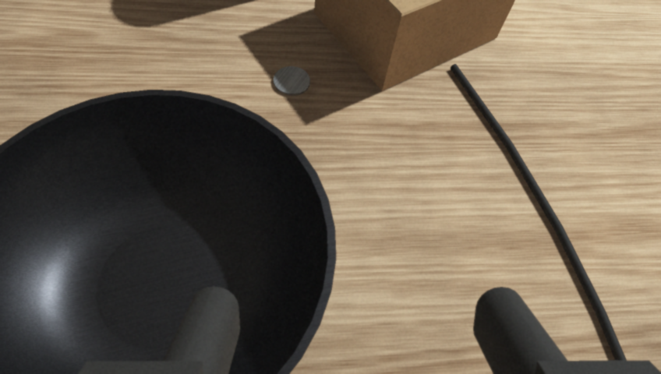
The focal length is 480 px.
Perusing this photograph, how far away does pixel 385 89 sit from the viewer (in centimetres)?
27.4

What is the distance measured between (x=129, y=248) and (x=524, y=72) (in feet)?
0.783

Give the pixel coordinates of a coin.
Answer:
(291, 81)

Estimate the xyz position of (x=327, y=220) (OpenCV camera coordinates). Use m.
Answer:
(-0.001, 0.012, 0.178)

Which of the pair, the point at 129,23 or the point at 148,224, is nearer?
the point at 148,224

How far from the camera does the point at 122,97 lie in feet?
0.649

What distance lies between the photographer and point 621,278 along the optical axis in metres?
0.227

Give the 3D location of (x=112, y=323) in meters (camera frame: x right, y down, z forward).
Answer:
(-0.087, 0.055, 0.194)

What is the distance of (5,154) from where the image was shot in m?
0.182

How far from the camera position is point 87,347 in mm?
188

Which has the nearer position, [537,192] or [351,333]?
[351,333]

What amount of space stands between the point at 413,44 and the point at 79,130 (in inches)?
6.47

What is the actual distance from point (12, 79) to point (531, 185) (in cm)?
27.6

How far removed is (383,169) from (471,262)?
0.063 metres

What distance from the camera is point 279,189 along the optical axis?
20.6cm

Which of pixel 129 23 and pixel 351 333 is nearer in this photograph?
pixel 351 333

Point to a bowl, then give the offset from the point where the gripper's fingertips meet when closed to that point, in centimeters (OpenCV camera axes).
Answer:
(157,233), offset (-8.4, -1.6, 7.8)

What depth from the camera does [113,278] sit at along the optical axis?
203 mm

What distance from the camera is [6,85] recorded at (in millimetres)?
254
